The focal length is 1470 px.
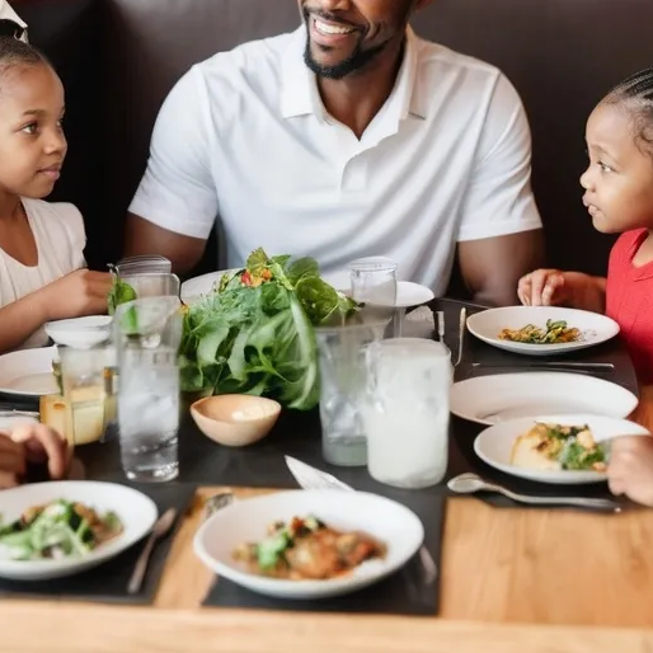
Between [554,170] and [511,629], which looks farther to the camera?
[554,170]

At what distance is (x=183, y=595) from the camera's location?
1.22 metres

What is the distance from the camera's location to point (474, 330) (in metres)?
2.00

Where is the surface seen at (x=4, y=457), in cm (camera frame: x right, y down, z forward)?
(-30, 12, 140)

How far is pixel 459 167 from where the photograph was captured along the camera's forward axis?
102 inches

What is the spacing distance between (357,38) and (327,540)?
1.36 m

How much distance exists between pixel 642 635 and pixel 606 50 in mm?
2222

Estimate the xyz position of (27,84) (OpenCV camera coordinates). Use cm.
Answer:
(-46, -37, 223)

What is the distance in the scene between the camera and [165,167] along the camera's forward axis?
2.64m

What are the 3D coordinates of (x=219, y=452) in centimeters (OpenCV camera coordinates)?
(-11, 13, 155)

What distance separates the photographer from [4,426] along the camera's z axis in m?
1.63

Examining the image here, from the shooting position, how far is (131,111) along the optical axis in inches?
131

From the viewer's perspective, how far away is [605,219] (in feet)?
7.14

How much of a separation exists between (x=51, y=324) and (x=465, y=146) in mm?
927

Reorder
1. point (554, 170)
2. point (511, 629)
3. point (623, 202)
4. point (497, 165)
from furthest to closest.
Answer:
point (554, 170) > point (497, 165) > point (623, 202) > point (511, 629)

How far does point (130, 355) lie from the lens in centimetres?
147

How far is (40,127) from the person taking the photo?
2.23 m

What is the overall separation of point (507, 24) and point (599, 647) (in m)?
2.26

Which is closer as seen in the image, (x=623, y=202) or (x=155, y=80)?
(x=623, y=202)

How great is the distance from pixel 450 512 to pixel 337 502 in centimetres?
11

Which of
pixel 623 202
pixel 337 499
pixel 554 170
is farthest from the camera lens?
pixel 554 170

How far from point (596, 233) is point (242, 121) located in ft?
3.16

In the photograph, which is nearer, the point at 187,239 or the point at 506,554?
the point at 506,554
